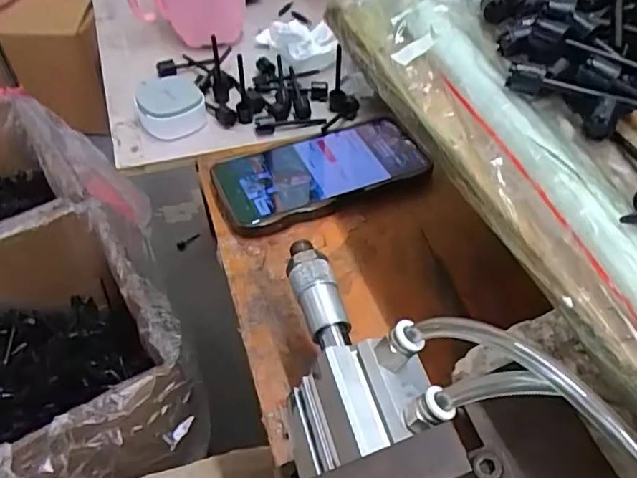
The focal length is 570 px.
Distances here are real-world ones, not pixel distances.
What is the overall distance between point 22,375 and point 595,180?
2.468 feet

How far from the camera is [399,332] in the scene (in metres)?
0.237

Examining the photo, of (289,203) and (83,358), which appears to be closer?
(289,203)

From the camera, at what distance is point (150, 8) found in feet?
1.938

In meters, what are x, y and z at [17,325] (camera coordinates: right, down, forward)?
(-0.436, 0.126, 0.829)

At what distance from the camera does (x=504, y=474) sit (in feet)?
0.777

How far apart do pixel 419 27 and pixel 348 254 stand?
0.523 feet

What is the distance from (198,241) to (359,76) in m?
0.900

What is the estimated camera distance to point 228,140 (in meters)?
0.493

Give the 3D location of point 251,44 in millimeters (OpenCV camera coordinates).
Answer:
(-66, -193, 569)

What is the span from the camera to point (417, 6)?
33.6 cm

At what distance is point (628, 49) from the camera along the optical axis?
285mm

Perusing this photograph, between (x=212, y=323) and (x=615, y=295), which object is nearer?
(x=615, y=295)

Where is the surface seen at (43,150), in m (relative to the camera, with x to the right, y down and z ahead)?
(-0.428, -0.137, 0.895)

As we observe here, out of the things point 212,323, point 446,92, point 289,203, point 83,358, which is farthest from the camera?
point 212,323

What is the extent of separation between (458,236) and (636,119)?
150 millimetres

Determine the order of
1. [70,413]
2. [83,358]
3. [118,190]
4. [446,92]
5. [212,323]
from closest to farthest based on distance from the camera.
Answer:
[446,92]
[70,413]
[83,358]
[118,190]
[212,323]

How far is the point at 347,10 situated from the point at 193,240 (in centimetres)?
102.3

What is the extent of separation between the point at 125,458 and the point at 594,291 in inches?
22.00

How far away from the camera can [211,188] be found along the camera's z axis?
0.437m

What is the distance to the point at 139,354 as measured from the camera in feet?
2.885

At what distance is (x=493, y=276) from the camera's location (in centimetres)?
38.2

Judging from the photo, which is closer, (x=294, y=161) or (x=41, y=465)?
(x=294, y=161)
